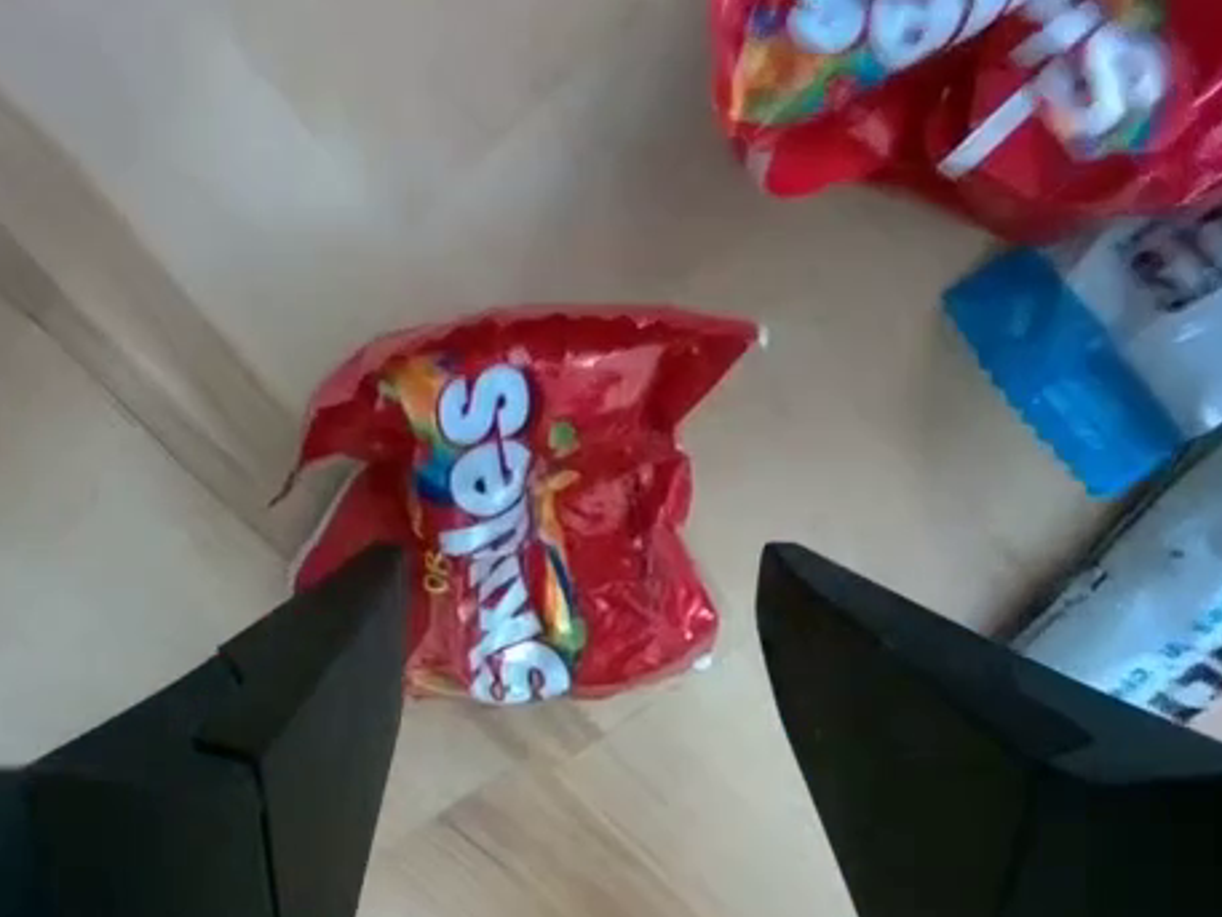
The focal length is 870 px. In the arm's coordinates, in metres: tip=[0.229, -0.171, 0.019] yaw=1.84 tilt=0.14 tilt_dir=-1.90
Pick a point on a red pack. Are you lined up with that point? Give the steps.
Red pack: pixel (509, 410)
Spot straight below the gripper: (611, 546)
Gap right in the picture ≈ -0.013 m
Gap up in the picture ≈ 0.022 m
Picture right, in the arm's axes = (cos(yaw), sin(yaw)) = (cos(1.84), sin(1.84)) = (-0.266, 0.964)
Picture up, in the arm's axes = (-sin(yaw), cos(yaw)) = (-0.964, -0.266)
Move = gap right · picture right + gap up · picture up = -0.013 · (-0.266, 0.964) + 0.022 · (-0.964, -0.266) = (-0.018, -0.018) m
Target = tip + move = (0.229, -0.171) + (-0.018, -0.018) = (0.211, -0.189) m
Distance to move = √((-0.018)² + (-0.018)²) = 0.025 m
Lined up (within 0.02 m)? 0.025 ≥ 0.02, so no
